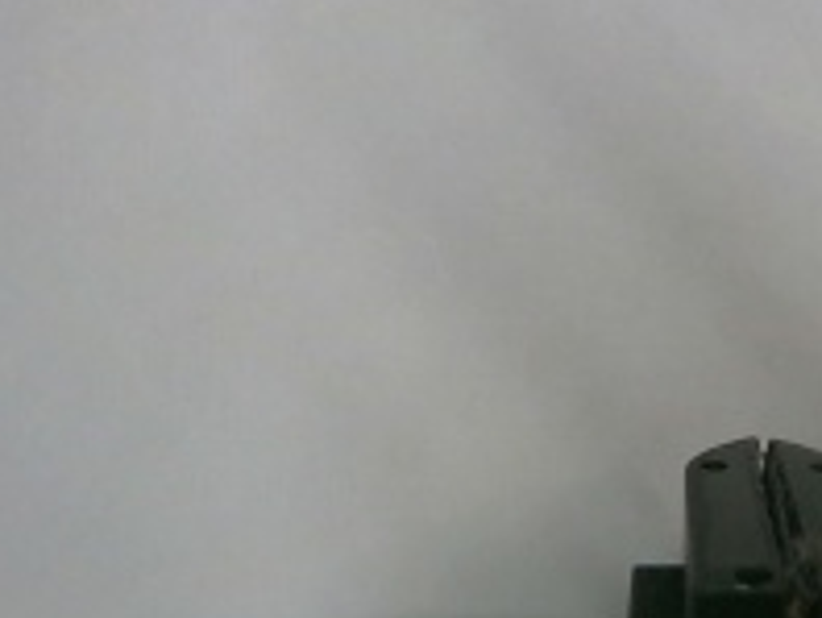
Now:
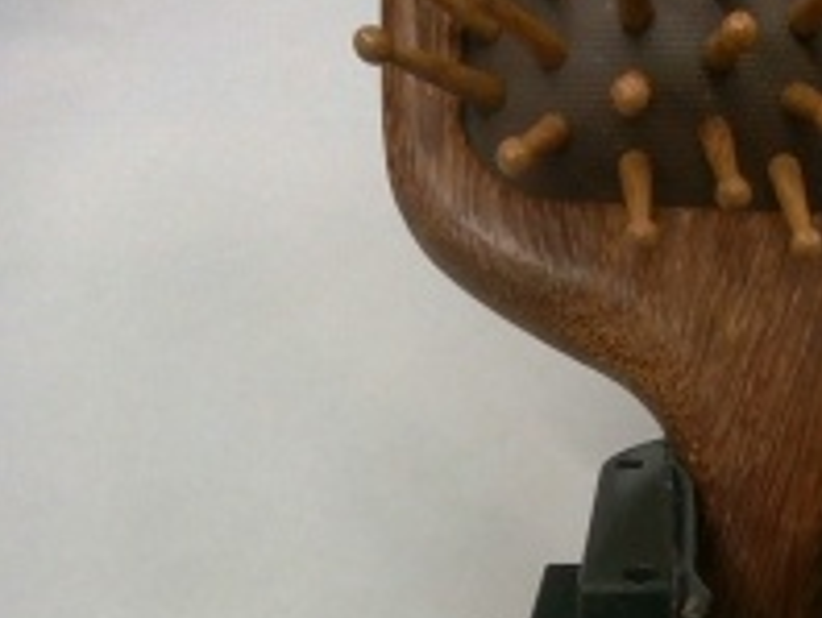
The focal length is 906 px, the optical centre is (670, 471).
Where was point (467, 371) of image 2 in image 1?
[641, 15]
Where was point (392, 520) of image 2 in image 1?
[546, 242]
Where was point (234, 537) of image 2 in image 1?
[319, 254]
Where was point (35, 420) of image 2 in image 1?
[0, 53]
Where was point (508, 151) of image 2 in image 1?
moved
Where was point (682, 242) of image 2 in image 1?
moved
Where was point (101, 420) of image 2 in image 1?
[102, 60]
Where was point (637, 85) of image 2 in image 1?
moved
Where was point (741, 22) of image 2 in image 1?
moved
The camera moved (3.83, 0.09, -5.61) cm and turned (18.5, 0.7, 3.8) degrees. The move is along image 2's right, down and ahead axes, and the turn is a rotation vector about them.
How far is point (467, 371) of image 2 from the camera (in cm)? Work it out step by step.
Same point in image 1: (641, 15)
Lens distortion: small
Without the rotation = (641, 15) rotated by (-18.5, -0.7, -3.8) degrees = (615, 343)
Shift in x = 615 - 467 = 148 px
Pixels from centre = 615 - 670 = -55 px
Depth = (focal length * move right - pixels from centre * move ahead) / shift = (906 * 3.83 - (-55) * (-5.61)) / 148 = (3469.98 - 308.55) / 148 = 3161.43 / 148 = 21.4 cm
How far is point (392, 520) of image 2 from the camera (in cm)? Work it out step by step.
Same point in image 1: (546, 242)
Lens distortion: small
Without the rotation = (546, 242) rotated by (-18.5, -0.7, -3.8) degrees = (533, 548)
Shift in x = 533 - 392 = 141 px
Pixels from centre = 533 - 670 = -137 px
Depth = (focal length * move right - pixels from centre * move ahead) / shift = (906 * 3.83 - (-137) * (-5.61)) / 141 = (3469.98 - 768.57) / 141 = 2701.41 / 141 = 19.2 cm
